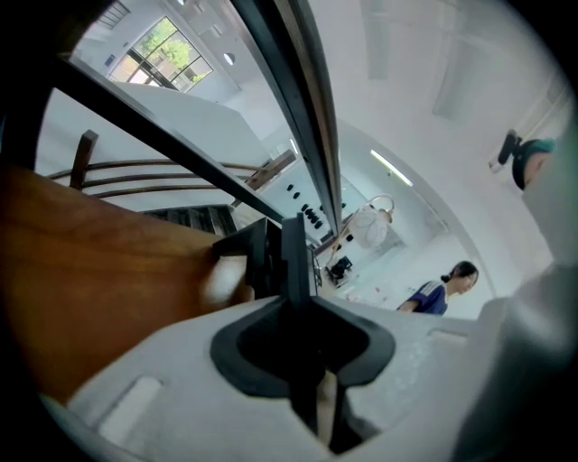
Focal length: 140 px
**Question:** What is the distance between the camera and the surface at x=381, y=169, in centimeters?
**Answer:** Around 321 centimetres

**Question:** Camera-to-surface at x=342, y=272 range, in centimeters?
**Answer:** Around 500 centimetres

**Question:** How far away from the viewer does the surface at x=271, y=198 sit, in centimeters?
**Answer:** Around 438 centimetres

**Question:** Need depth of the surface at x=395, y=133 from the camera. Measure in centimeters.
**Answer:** Around 149 centimetres

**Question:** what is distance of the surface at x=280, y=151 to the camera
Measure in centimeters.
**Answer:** Around 360 centimetres

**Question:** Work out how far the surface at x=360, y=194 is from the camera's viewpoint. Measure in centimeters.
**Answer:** Around 357 centimetres

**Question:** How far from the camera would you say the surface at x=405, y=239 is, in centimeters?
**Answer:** Around 302 centimetres

